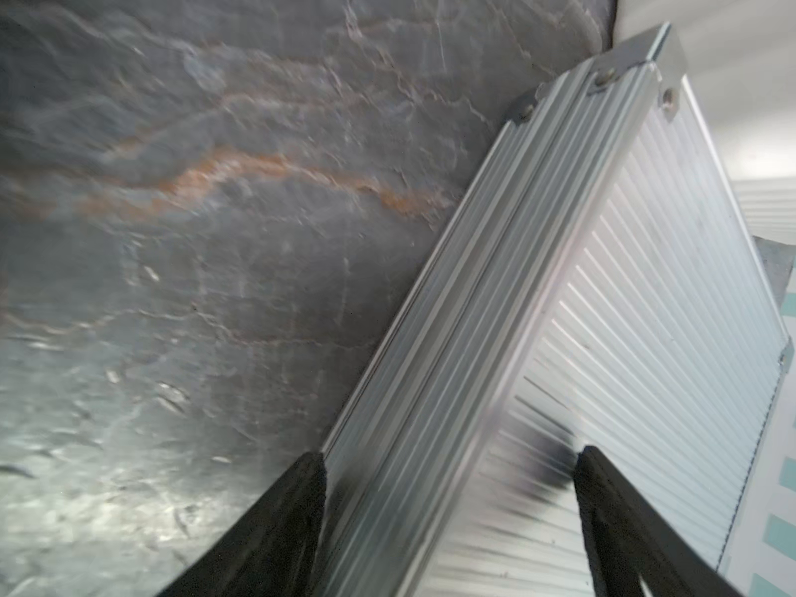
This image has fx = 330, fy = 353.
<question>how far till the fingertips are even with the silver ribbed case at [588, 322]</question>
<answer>1.7 centimeters.</answer>
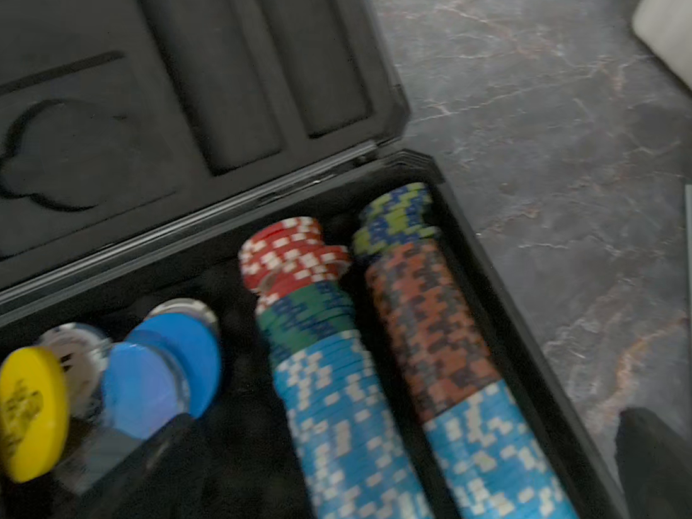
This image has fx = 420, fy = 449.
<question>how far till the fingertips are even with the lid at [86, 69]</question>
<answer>14.1 centimeters.</answer>
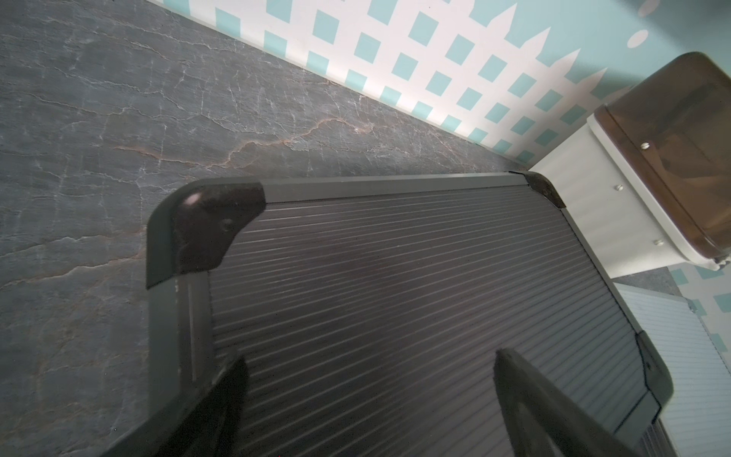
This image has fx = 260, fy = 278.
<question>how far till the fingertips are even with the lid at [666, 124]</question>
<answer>21.4 centimeters.</answer>
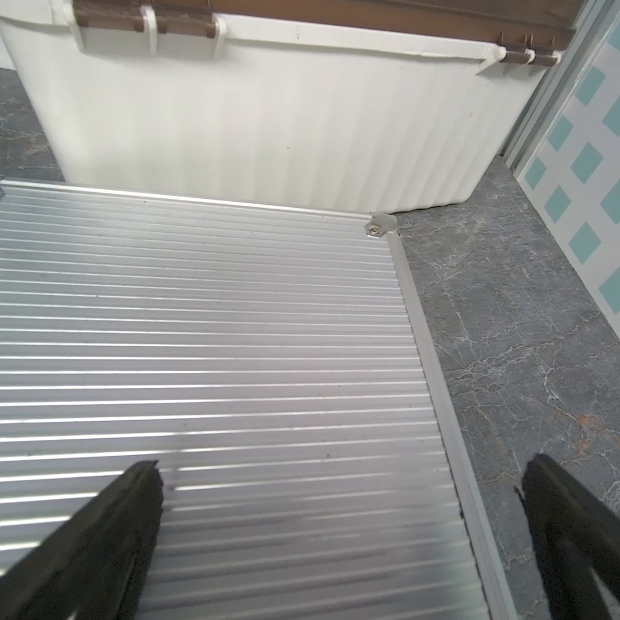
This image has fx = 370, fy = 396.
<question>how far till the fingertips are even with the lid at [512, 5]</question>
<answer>21.0 centimeters.</answer>
